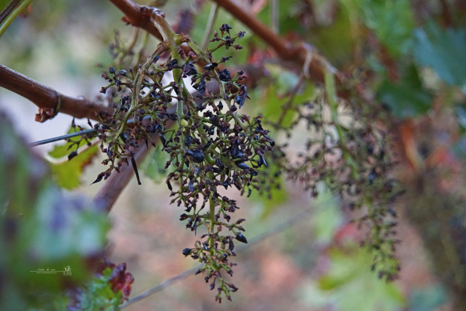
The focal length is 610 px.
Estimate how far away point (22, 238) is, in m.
0.346
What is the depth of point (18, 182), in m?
0.351
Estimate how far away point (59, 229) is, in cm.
35.5
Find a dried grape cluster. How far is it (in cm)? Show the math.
Pixel: (190, 137)
Edges: (155, 14), (236, 289)
Size in pixels = √((236 - 155)² + (289 - 14)²) = 287 px
Physical size ≈ 19.0 cm
Distance from the camera = focal length · physical size / size in pixels = 610 · 19.0 / 287 = 40.4 cm
